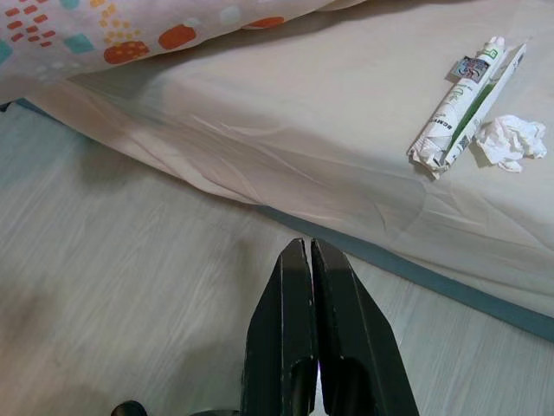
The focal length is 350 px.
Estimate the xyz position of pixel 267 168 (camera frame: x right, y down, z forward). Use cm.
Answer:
(-1.4, -3.6, 38.9)

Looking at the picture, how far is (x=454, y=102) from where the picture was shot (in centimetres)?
27.8

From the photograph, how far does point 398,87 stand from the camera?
0.972 ft

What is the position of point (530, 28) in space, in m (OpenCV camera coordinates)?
(0.218, -0.150, 0.302)

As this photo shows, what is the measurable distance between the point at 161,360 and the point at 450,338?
0.545 metres

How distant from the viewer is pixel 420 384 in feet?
2.011

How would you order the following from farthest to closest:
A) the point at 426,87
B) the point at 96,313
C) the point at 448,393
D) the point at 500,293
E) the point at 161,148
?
the point at 96,313, the point at 448,393, the point at 161,148, the point at 500,293, the point at 426,87

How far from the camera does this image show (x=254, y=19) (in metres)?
0.295

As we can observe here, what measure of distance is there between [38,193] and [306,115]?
2.516ft

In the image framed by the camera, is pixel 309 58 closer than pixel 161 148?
Yes

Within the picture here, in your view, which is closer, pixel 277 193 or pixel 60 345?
pixel 277 193

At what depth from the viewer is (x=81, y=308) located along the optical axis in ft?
2.273

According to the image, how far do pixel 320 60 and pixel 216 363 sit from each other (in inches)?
22.38

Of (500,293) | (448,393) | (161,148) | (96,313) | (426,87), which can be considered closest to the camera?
(426,87)

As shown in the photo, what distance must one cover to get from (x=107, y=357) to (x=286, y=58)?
0.647m

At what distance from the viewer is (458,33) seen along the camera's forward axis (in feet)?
1.013

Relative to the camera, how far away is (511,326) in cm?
64.6

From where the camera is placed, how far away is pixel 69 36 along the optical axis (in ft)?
0.850

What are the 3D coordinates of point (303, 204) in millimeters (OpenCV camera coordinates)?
(29, 5, 419)

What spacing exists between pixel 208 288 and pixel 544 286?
0.543m

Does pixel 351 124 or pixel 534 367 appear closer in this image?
pixel 351 124

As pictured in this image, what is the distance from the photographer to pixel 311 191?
0.387 m

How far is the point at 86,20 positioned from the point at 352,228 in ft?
1.052
